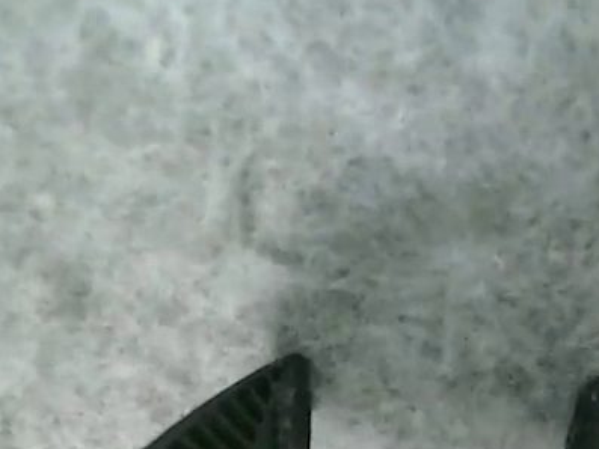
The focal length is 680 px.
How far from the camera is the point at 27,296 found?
118mm

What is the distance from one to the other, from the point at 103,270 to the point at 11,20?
0.04m

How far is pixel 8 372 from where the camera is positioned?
0.12 m

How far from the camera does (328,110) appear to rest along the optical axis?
0.349 ft

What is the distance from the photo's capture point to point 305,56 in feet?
0.34

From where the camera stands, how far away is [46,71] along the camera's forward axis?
108 millimetres

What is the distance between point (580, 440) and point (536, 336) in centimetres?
1.9

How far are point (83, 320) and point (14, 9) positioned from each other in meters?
0.05

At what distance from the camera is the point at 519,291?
0.365 feet

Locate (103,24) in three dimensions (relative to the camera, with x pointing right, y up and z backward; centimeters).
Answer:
(-2.9, 2.9, -10.6)

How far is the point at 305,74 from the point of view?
0.10 meters

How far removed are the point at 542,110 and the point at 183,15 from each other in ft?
0.18

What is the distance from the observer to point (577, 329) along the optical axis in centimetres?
11.2

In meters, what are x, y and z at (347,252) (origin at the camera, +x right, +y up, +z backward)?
(0.008, -0.005, -0.112)

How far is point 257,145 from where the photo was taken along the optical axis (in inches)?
4.27

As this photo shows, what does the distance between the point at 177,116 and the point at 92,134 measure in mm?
13

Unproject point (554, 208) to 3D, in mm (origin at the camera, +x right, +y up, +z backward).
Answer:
(41, 3, -107)
